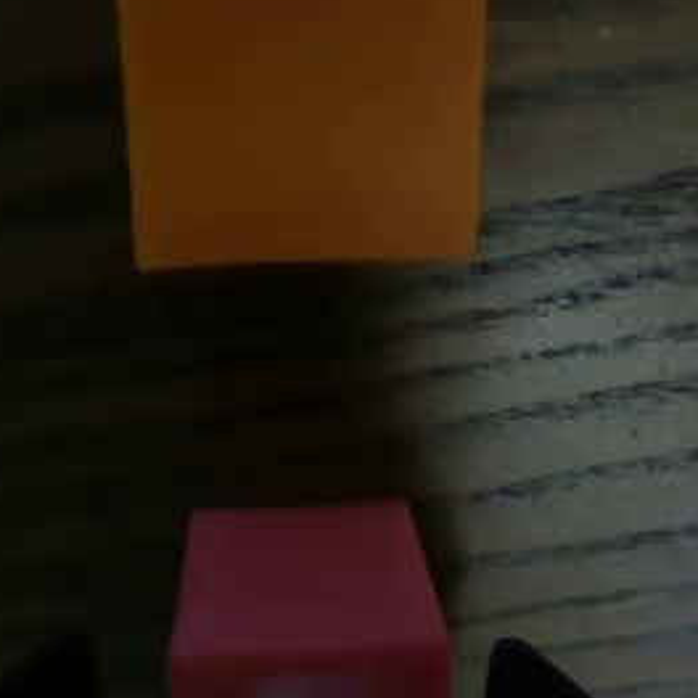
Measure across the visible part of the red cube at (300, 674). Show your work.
Actual span ≈ 2.5 cm
Edge pixels: (173, 674), (450, 674)
Apparent span = 450 - 173 = 277 px
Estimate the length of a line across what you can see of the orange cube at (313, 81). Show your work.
Actual span ≈ 2.5 cm
Edge pixels: (125, 81), (482, 81)
Apparent span = 482 - 125 = 357 px
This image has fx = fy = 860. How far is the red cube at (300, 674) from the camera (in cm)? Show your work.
Depth = focal length · actual span / apparent span = 860 · 2.5 / 277 = 7.8 cm
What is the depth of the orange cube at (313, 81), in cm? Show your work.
Depth = focal length · actual span / apparent span = 860 · 2.5 / 357 = 6.0 cm
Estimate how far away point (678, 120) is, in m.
0.087
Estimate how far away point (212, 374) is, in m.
0.094
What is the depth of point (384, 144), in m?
0.061
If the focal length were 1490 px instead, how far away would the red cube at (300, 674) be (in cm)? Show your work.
Depth = focal length · actual span / apparent span = 1490 · 2.5 / 277 = 13.4 cm
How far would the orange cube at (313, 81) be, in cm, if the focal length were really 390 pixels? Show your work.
Depth = focal length · actual span / apparent span = 390 · 2.5 / 357 = 2.7 cm
